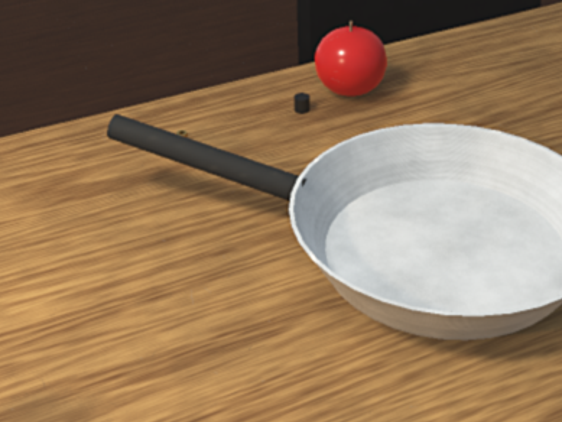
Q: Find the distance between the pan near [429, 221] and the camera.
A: Roughly 70.8 cm.
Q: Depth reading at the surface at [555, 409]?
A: Depth: 55.6 cm.
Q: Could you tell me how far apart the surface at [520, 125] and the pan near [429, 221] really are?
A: 18.9 cm or so.
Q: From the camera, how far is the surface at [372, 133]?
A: 74.4 cm from the camera.
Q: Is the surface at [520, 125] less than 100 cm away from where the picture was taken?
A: yes
